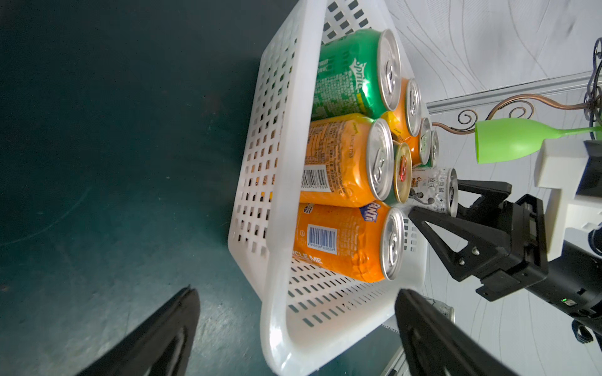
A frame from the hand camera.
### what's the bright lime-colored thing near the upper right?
It's a lime green plastic piece with a wide end that narrows to a thin stem.

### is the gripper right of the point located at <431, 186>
No

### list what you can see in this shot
A white plastic basket, green and orange drink cans, a black robot gripper, a lime green plastic item and a dark green surface.

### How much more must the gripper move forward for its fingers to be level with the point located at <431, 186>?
14.0 cm

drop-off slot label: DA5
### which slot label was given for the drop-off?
The drop-off slot label is DA5.

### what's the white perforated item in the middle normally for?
holding and organizing small items

